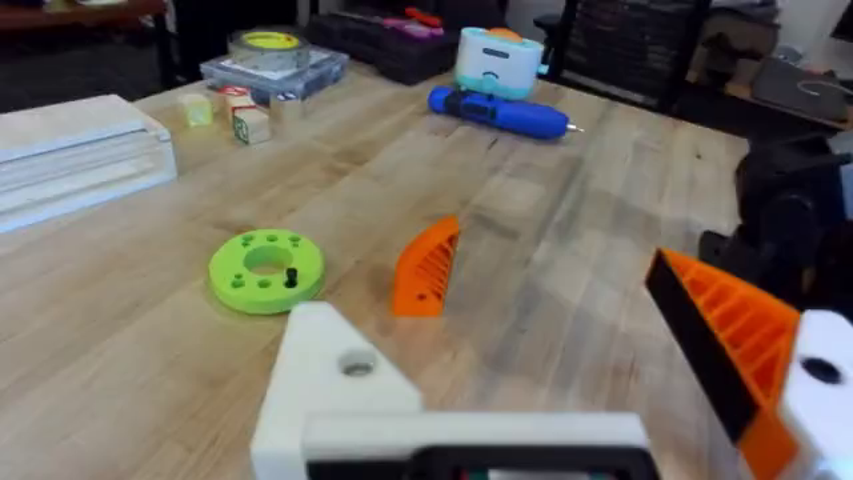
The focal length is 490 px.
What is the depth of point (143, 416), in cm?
29.4
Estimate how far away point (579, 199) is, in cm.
58.3
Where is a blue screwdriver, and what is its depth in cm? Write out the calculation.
Pixel: (500, 114)
Edge pixels: (429, 94), (567, 129)
Apparent span = sqrt((567 - 429)**2 + (129 - 94)**2) = 142 px
Physical span ~ 20.3 cm
Depth = focal length * physical span / apparent span = 490 * 20.3 / 142 = 70.0 cm
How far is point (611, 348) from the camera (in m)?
0.394
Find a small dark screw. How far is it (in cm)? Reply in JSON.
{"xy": [289, 278], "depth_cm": 37.1}
